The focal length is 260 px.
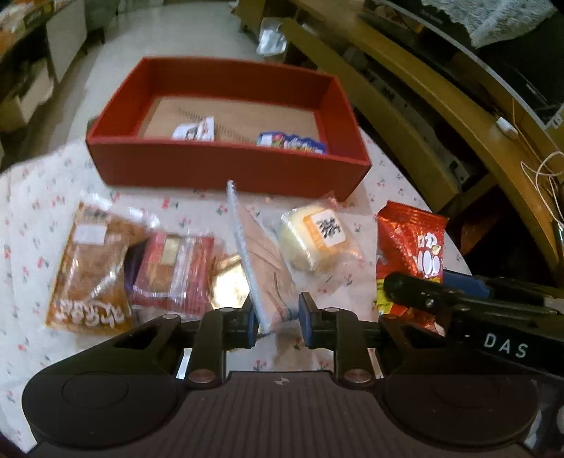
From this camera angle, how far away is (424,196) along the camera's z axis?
373 mm

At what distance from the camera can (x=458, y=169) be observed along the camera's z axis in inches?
13.67

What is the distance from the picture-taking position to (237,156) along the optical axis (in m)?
0.231

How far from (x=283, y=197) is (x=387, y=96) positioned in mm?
342

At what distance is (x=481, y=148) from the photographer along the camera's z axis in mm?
269

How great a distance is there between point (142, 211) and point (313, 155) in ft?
0.589

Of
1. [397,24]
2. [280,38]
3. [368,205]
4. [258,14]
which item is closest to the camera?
[368,205]

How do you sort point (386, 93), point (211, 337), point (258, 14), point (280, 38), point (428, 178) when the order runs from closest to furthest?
1. point (211, 337)
2. point (428, 178)
3. point (386, 93)
4. point (280, 38)
5. point (258, 14)

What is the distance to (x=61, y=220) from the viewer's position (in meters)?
0.213

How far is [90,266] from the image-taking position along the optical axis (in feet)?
0.558

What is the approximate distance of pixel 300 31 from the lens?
56.1 centimetres

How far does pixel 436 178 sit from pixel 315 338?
35.8 centimetres

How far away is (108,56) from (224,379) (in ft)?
4.924

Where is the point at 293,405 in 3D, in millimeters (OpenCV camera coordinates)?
(3, 38, 50)

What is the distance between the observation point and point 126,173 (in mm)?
232

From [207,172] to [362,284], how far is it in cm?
19.4

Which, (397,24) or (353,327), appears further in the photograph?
(397,24)

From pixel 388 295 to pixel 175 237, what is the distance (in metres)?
0.176

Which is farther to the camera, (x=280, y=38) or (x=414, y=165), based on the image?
(x=280, y=38)

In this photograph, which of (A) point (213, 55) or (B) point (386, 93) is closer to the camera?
(B) point (386, 93)

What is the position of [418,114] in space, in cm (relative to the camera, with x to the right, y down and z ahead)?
(24.3, -21.7, 38.5)

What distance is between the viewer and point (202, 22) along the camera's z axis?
3.995ft

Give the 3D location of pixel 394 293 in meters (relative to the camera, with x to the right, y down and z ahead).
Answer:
(0.070, 0.034, 0.149)
